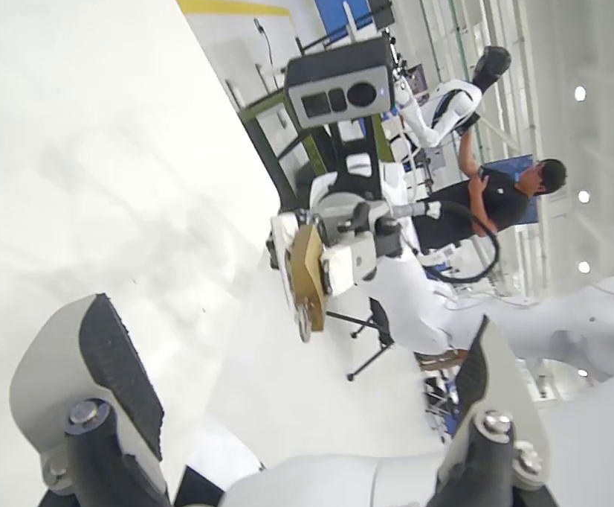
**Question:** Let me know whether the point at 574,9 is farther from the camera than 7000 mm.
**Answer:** no

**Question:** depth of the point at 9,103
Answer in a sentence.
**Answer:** From the viewpoint of this photo, the point at 9,103 is 272 mm away.

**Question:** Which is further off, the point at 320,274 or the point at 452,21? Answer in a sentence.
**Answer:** In terms of distance to the camera, between the point at 320,274 and the point at 452,21 the larger belongs to the point at 452,21.

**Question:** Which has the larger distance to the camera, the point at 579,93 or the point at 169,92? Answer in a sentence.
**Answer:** Of the point at 579,93 and the point at 169,92, the more distant from the viewpoint is the point at 579,93.

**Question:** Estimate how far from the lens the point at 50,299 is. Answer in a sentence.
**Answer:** In this image, the depth of the point at 50,299 is roughly 247 mm.

